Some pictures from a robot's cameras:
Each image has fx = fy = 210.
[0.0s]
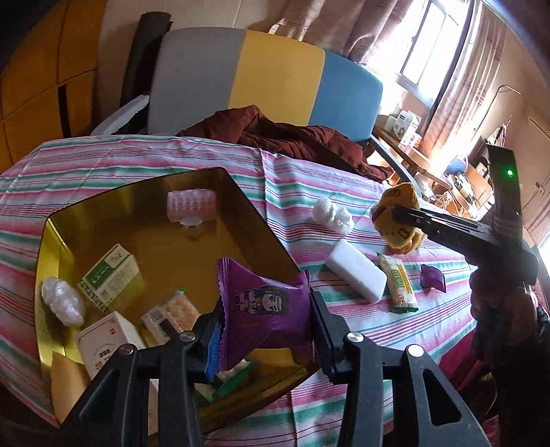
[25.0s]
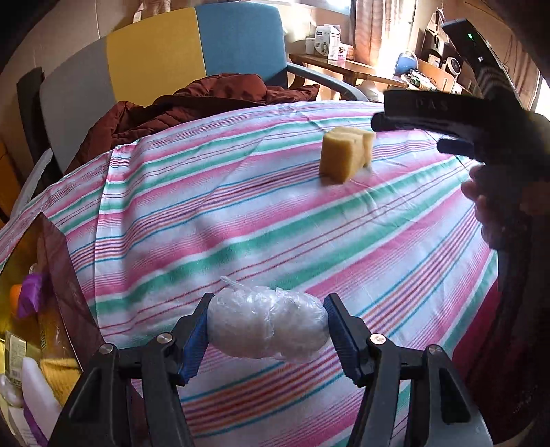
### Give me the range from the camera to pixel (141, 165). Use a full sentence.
Pixel (141, 165) appears at a camera distance of 24.9 centimeters.

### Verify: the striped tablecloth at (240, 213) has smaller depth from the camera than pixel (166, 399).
No.

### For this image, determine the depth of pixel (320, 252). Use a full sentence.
Looking through the camera, pixel (320, 252) is about 18.1 centimeters away.

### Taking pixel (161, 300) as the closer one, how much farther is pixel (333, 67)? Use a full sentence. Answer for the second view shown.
The additional distance from the camera to pixel (333, 67), beyond pixel (161, 300), is 55.1 centimeters.

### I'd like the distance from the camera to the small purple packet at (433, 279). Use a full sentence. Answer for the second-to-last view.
Seen from the camera, the small purple packet at (433, 279) lies at a depth of 31.8 centimeters.

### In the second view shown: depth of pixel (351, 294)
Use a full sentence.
The image puts pixel (351, 294) at a depth of 15.7 centimeters.

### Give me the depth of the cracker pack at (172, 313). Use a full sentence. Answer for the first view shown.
The distance from the camera to the cracker pack at (172, 313) is 17.2 centimeters.

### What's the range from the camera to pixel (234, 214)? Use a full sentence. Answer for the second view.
The scene depth at pixel (234, 214) is 20.2 centimeters.

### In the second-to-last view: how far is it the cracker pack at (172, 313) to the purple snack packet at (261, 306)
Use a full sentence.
The distance separating the cracker pack at (172, 313) and the purple snack packet at (261, 306) is roughly 11.9 centimeters.

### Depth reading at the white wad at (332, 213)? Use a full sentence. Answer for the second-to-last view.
Looking through the camera, the white wad at (332, 213) is about 31.4 centimeters away.

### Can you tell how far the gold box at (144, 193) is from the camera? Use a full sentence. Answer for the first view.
Along the camera's viewing axis, the gold box at (144, 193) is 24.5 centimeters out.

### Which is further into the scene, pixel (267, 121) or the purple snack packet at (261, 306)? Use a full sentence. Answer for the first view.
Of the two, pixel (267, 121) and the purple snack packet at (261, 306), the farther is pixel (267, 121).

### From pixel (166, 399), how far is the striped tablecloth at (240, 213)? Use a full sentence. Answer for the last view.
Pixel (166, 399) and the striped tablecloth at (240, 213) sit about 17.6 centimeters from each other.

